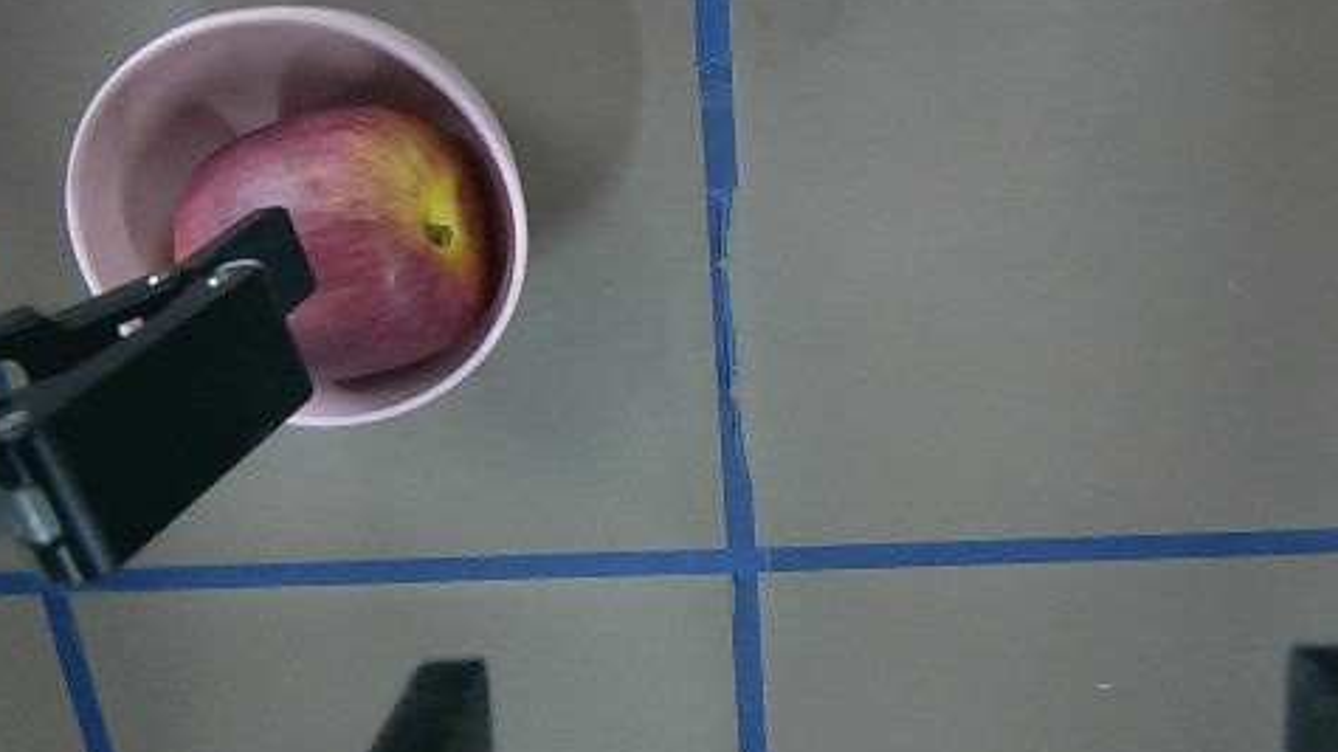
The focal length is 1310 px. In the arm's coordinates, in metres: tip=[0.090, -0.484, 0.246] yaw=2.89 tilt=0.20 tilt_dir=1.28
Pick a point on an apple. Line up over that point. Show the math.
Apple: pixel (378, 192)
Spot straight below the gripper: (832, 162)
Error right in the image ≈ -0.121 m
Error up in the image ≈ 0.009 m, after correcting for the viewing angle (in raw pixels, the point is below the landing spot)
Image right, in the arm's axes = (cos(yaw), sin(yaw)) = (cos(2.89), sin(2.89)) = (-0.969, 0.249)
Image up, in the arm's axes = (-sin(yaw), cos(yaw)) = (-0.249, -0.969)
Move = error right · image right + error up · image up = -0.121 · (-0.969, 0.249) + 0.009 · (-0.249, -0.969) = (0.115, -0.039) m
New position = tip + move = (0.090, -0.484) + (0.115, -0.039) = (0.205, -0.523) m
Length of the move = √(0.115² + (-0.039)²) = 0.121 m
Already lined up (within 0.02 m)? 0.121 ≥ 0.02, so no
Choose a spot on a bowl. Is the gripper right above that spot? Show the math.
Bowl: pixel (223, 74)
Spot straight below the gripper: (832, 162)
Error right in the image ≈ -0.171 m
Error up in the image ≈ 0.036 m
Image right, in the arm's axes = (cos(yaw), sin(yaw)) = (cos(2.89), sin(2.89)) = (-0.969, 0.249)
Image up, in the arm's axes = (-sin(yaw), cos(yaw)) = (-0.249, -0.969)
Move = error right · image right + error up · image up = -0.171 · (-0.969, 0.249) + 0.036 · (-0.249, -0.969) = (0.157, -0.077) m
New position = tip + move = (0.090, -0.484) + (0.157, -0.077) = (0.247, -0.561) m
Length of the move = √(0.157² + (-0.077)²) = 0.175 m
Lined up (within 0.02 m)? 0.175 ≥ 0.02, so no
